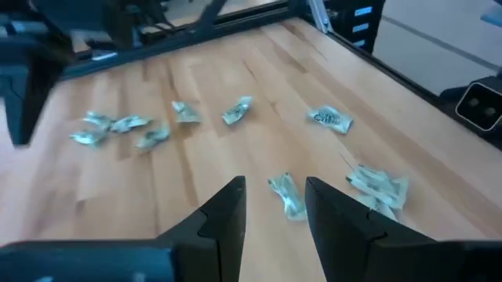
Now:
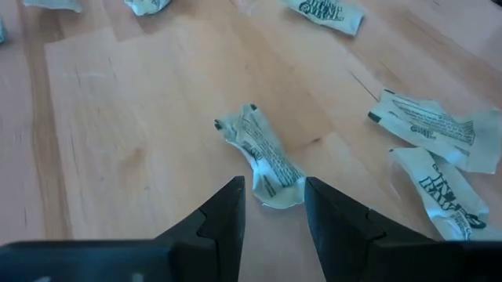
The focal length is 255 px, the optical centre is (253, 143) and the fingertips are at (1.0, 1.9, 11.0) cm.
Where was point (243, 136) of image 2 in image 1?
[280, 187]
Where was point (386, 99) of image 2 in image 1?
[357, 169]
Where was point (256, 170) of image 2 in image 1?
[286, 203]
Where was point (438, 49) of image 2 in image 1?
[394, 140]
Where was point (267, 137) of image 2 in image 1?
[292, 188]
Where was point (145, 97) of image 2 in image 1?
[233, 167]
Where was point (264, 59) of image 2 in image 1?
[293, 147]
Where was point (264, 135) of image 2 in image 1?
[291, 187]
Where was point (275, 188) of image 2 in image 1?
[294, 211]
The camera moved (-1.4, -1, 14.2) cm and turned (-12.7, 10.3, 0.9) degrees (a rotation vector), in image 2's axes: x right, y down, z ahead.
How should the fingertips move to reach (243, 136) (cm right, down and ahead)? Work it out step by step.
In image 1: (280, 187)
Lens distortion: small
Without the rotation = (280, 187) rotated by (12.7, -10.3, -0.9) degrees = (234, 130)
Parallax in x = 234 - 243 = -9 px, too small to triangulate
Depth by eye ~ 11.8 cm
Right of the camera = (x - centre x) * depth / focal length = (243 - 253) * 11.8 / 255 = -0.5 cm
Down from the camera = (y - centre y) * depth / focal length = (136 - 143) * 11.8 / 255 = -0.3 cm
Offset = (right, down, depth) - fingertips = (-0.5, -0.3, 11.8) - (1.0, 1.9, 11.0) = (-1.5, -2.2, 0.8) cm
Between the fingers? no
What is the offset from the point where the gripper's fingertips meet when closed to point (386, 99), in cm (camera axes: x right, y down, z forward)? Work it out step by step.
In image 1: (357, 169)
Lens distortion: small
Without the rotation = (357, 169) rotated by (12.7, -10.3, -0.9) degrees = (307, 111)
Parallax in x = 307 - 386 = -79 px
Pixels from centre = 307 - 253 = 54 px
Depth = (focal length * move right - pixels from centre * move ahead) / parallax = (255 * (-1.4) - 54 * 14.2) / (-79) = (-357 - 766.8) / (-79) = -1123.8 / (-79) = 14.2 cm
Right of the camera = (x - centre x) * depth / focal length = (386 - 253) * 14.2 / 255 = 7.4 cm
Down from the camera = (y - centre y) * depth / focal length = (99 - 143) * 14.2 / 255 = -2.5 cm
Offset = (right, down, depth) - fingertips = (7.4, -2.5, 14.2) - (1.0, 1.9, 11.0) = (6.4, -4.4, 3.2) cm
Between the fingers? no
